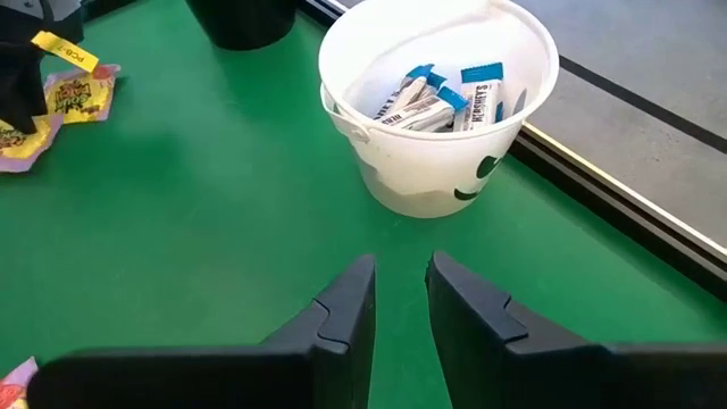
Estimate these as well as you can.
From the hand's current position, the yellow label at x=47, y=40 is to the left.
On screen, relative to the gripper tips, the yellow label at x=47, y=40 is higher.
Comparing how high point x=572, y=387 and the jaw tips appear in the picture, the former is lower.
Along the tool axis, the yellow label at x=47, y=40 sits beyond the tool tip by 9.2 in.
